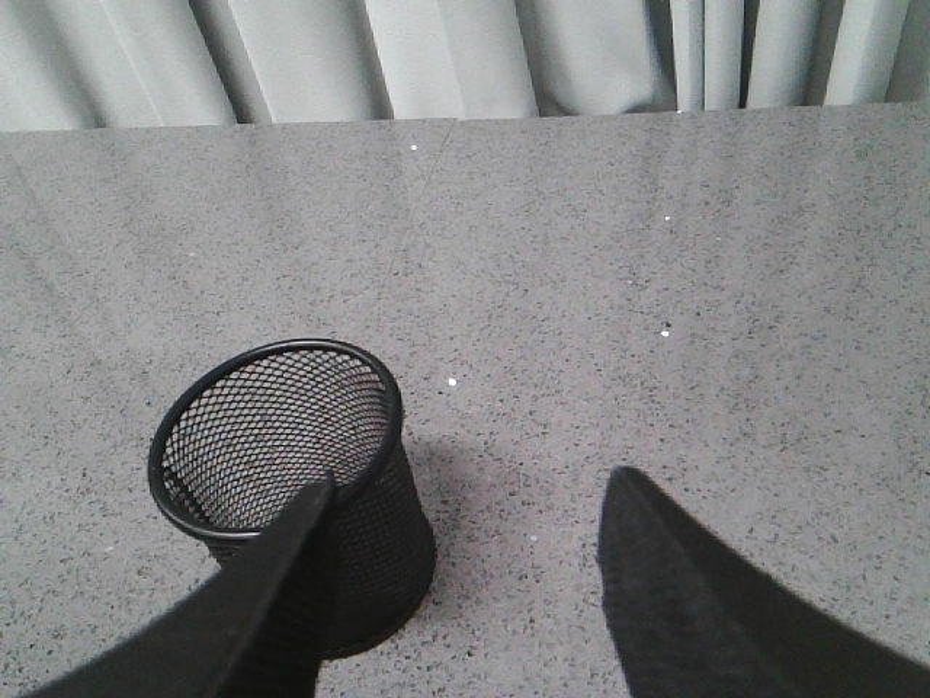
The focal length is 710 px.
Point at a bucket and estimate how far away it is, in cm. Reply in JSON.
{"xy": [282, 457], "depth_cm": 31.6}
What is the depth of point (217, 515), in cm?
28.1
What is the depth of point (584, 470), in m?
0.336
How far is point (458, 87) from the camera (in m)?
0.609
